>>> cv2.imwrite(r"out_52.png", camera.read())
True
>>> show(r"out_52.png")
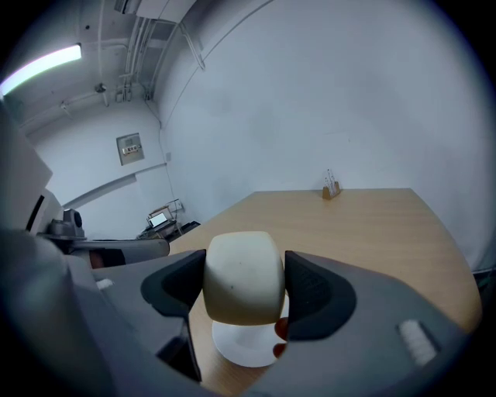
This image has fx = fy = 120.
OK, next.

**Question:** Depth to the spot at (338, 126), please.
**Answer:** about 42.8 centimetres

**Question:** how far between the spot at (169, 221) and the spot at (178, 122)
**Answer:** about 150.9 centimetres

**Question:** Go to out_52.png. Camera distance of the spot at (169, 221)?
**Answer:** about 170.1 centimetres

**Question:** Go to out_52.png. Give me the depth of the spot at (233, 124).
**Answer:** about 80.5 centimetres

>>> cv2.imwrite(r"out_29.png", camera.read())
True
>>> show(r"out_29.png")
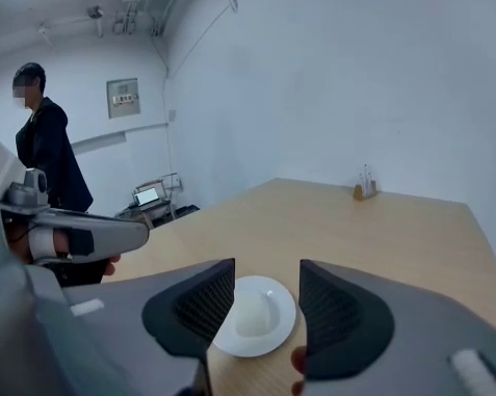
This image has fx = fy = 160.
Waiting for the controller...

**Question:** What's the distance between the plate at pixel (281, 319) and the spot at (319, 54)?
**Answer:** about 92.6 centimetres

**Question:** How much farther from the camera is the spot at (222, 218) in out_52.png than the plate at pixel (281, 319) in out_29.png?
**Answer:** 40.5 centimetres

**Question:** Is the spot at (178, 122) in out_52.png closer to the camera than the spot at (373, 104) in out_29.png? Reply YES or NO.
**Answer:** NO

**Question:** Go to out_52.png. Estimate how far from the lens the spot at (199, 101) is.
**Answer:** about 92.1 centimetres

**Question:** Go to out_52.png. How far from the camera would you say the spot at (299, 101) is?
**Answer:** about 48.4 centimetres

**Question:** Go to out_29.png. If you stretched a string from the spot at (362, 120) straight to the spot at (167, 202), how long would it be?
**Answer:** about 202.1 centimetres

